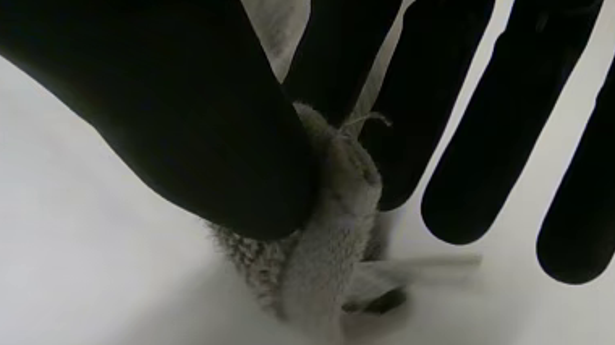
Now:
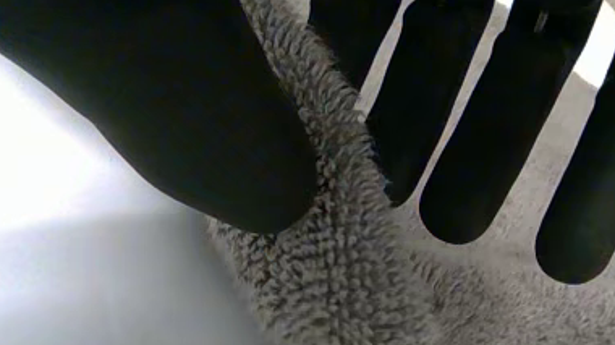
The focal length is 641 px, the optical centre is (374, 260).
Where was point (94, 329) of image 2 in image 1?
out of view
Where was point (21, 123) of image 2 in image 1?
out of view
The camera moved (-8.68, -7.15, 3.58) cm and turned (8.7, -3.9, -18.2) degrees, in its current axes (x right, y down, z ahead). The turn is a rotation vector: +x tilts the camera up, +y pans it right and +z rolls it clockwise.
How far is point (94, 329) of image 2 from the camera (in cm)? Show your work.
Match in image 1: out of view, so can't triangulate
Depth ≈ 13.0 cm
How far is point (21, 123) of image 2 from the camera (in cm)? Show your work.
Match in image 1: out of view, so can't triangulate
Depth ≈ 14.5 cm
